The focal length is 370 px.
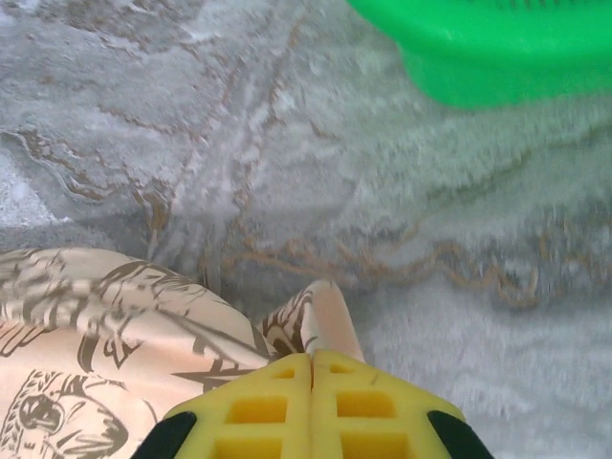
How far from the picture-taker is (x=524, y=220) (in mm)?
172

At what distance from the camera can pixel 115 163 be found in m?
0.22

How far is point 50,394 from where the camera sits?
19.4cm

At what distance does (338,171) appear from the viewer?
0.19 metres

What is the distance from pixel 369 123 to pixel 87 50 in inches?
7.43

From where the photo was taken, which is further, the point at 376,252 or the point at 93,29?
the point at 93,29

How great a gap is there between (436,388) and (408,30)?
14.4 centimetres

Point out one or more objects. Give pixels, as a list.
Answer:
- t-shirt [320, 316]

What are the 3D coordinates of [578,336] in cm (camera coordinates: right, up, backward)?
(11.7, -4.6, -15.9)

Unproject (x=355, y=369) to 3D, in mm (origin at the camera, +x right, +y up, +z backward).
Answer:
(10, -30, -80)

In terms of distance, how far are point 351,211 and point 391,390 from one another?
0.404 ft

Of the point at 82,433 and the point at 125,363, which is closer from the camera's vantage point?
the point at 125,363

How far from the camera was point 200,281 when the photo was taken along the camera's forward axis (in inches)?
7.61

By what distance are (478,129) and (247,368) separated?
15.5cm

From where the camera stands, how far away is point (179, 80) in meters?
0.22

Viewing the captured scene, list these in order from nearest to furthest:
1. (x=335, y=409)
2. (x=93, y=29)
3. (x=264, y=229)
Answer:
(x=335, y=409), (x=264, y=229), (x=93, y=29)

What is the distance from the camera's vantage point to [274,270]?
188 millimetres

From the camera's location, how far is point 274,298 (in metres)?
0.18
